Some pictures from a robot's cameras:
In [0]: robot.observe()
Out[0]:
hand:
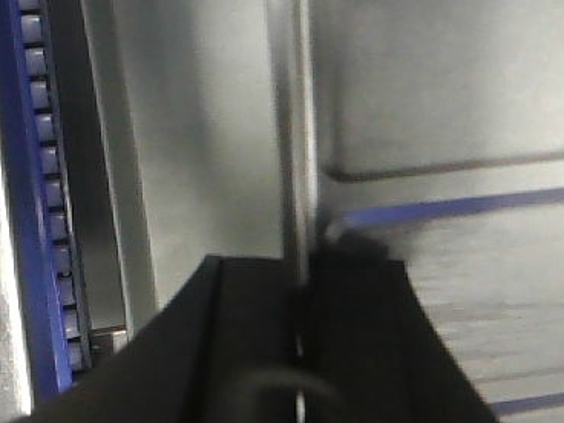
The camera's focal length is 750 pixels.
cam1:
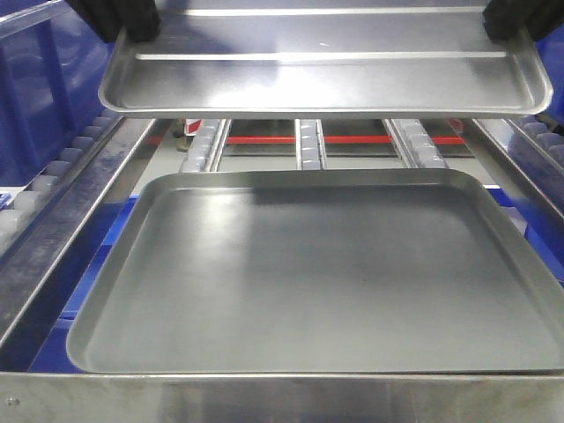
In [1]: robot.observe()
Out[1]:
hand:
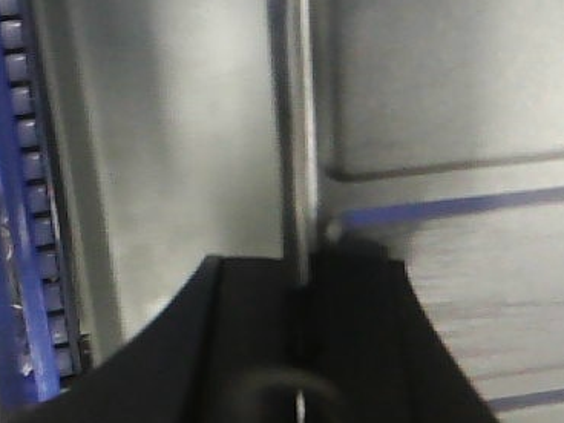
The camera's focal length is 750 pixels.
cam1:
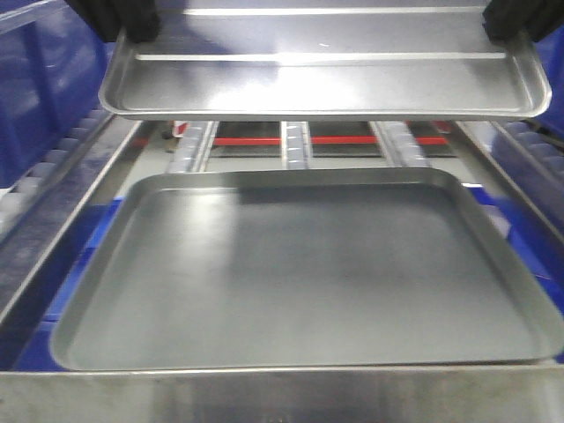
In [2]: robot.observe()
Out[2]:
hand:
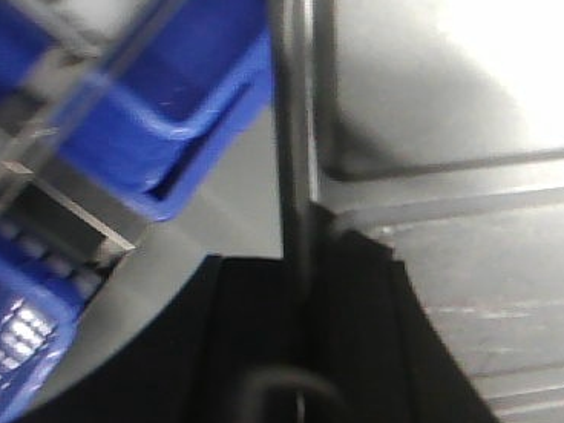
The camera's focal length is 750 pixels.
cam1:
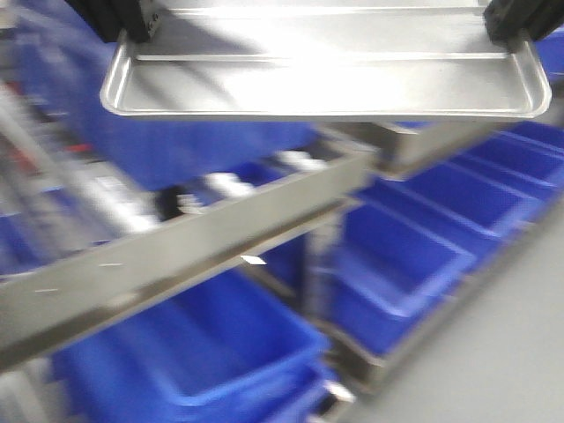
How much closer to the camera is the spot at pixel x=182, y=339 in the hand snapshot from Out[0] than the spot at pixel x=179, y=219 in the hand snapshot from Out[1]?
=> 17.3cm
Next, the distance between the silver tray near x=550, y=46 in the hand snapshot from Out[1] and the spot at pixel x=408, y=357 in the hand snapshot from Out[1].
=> About 5.9cm
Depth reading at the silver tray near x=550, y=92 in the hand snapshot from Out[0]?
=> About 12.3cm
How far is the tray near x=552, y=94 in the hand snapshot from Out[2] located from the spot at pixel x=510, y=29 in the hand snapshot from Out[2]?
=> About 1.3cm
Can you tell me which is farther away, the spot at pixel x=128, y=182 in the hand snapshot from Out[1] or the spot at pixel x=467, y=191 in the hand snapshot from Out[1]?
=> The spot at pixel x=128, y=182 in the hand snapshot from Out[1]
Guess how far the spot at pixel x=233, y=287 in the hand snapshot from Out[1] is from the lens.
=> About 10.9cm
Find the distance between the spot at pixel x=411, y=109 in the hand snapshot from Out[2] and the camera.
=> About 11.9cm
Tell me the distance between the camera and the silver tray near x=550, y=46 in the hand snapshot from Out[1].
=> About 11.9cm
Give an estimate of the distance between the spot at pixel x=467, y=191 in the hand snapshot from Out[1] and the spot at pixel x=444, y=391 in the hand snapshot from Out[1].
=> About 4.9cm
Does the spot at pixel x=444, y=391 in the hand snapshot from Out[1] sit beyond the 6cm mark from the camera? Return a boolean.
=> True
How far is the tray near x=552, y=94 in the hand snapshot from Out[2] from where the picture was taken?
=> About 12.1cm
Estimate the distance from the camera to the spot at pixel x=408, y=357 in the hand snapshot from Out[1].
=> About 9.2cm
